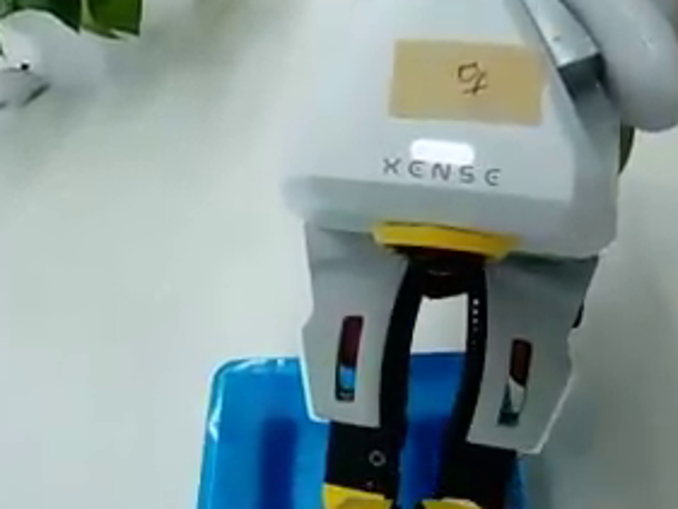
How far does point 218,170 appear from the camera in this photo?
0.381 meters

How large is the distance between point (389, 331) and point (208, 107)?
0.362 meters

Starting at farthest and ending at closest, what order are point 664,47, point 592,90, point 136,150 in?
point 136,150 > point 592,90 > point 664,47

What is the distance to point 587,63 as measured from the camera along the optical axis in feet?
0.264

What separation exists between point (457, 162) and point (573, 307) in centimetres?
7.9

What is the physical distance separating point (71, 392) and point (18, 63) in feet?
1.570

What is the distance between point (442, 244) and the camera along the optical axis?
89 mm

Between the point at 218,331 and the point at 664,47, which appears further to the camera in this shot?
the point at 218,331

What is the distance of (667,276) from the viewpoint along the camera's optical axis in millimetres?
266

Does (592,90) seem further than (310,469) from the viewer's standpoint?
No

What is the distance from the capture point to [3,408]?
26.8 cm

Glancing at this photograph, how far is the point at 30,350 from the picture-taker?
294 mm

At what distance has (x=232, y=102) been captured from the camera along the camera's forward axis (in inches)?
17.50

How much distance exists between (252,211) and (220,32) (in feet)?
1.076

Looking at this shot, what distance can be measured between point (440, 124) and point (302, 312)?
0.219 meters

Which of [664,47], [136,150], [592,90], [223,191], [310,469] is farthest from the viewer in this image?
[136,150]

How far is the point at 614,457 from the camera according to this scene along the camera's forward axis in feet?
0.673

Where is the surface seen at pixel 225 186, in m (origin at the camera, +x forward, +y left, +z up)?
(0.366, 0.084, 0.050)

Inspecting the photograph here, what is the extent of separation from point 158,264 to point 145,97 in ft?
0.788

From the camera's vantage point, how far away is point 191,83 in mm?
483

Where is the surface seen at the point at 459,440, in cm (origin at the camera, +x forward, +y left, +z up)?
(14.2, -3.5, -5.6)

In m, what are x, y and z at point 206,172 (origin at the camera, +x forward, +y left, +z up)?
(0.382, 0.103, 0.063)
